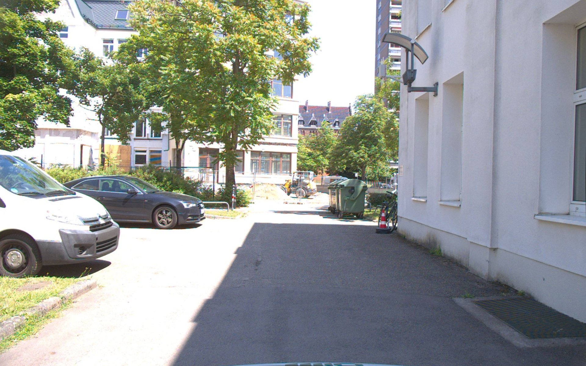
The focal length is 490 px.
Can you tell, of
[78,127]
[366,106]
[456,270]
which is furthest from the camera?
[366,106]

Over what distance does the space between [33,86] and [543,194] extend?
22444 millimetres

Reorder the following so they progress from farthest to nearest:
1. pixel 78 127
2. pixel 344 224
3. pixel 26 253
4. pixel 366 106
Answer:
pixel 366 106, pixel 78 127, pixel 344 224, pixel 26 253

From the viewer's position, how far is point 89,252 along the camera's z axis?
7.21 metres

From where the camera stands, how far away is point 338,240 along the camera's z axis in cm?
1175

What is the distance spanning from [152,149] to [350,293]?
5245 cm

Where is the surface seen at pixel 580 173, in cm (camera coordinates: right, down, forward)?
(344, -8, 600)

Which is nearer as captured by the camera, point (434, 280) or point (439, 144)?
point (434, 280)

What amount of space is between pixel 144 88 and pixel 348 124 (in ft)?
144

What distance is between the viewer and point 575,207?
6057 millimetres

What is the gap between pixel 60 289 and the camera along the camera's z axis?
5.86 meters

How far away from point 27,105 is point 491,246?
20139mm

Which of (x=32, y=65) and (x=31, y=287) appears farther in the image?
(x=32, y=65)

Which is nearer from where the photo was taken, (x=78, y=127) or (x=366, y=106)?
(x=78, y=127)

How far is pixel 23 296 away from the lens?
556 centimetres

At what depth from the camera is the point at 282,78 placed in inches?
1083

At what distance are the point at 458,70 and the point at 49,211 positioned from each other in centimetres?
711

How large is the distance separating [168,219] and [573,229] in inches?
407

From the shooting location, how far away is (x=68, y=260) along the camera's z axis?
6.94 m

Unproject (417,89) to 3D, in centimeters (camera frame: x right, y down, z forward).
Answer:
(248, -179, 1019)

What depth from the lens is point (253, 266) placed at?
331 inches

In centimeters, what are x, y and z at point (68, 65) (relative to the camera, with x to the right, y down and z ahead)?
(-985, -469, 2118)

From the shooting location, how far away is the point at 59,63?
2301 cm
